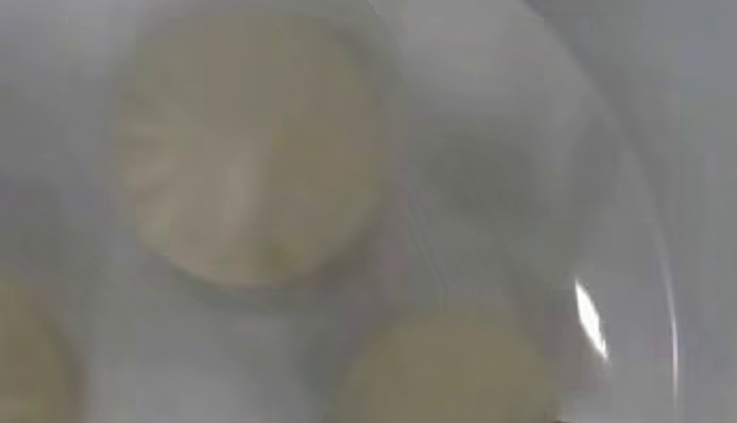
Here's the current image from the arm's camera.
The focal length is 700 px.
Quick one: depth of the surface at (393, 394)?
0.223m.

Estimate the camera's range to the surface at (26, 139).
0.199m.

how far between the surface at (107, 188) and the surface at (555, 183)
0.135m.

